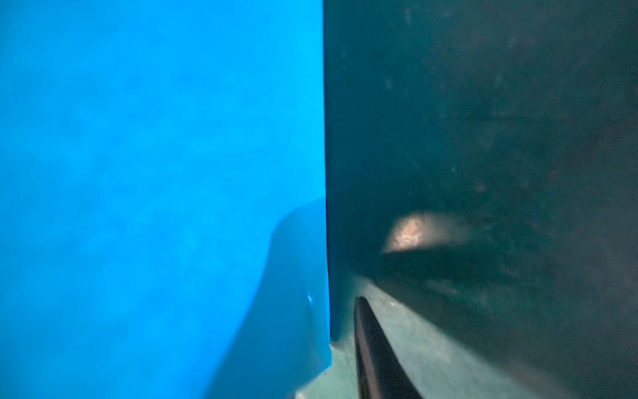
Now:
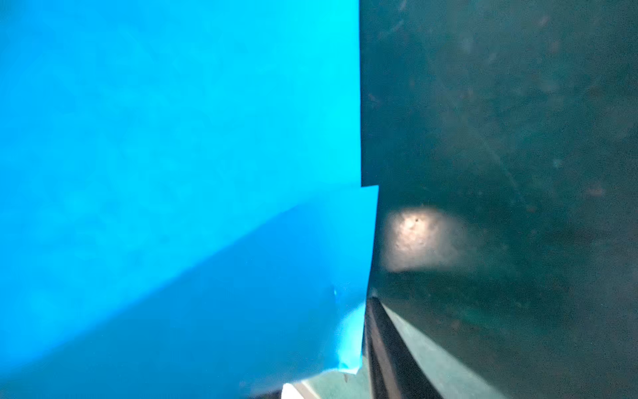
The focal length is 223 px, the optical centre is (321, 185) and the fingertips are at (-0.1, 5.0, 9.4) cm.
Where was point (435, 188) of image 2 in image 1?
[379, 192]
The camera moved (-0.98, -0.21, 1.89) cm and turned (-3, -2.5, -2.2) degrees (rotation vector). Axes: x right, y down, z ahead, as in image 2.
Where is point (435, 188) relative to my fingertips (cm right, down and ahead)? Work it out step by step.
In image 1: (379, 192)
Lens distortion: small
Corrected for the turn = (379, 192) rotated by (3, 2.5, 2.2) degrees = (389, 183)
Disparity in x = 389 − 435 = -46 px
Pixels from centre = 389 − 321 = 68 px
Depth = (focal length × move right − pixels from centre × move ahead) ÷ disparity = (223 × (-0.98) − 68 × 1.89) ÷ (-46) = (-218.54 − 128.52) ÷ (-46) = -347.06 ÷ (-46) = 7.5 cm
Right of the camera = (x − centre x) × depth ÷ focal length = (435 − 321) × 7.5 ÷ 223 = 3.8 cm
Down from the camera = (y − centre y) × depth ÷ focal length = (188 − 185) × 7.5 ÷ 223 = 0.1 cm
Offset = (right, down, depth) − fingertips = (3.8, 0.1, 7.5) − (-0.1, 5.0, 9.4) = (3.9, -4.9, -1.9) cm
Between the fingers? no
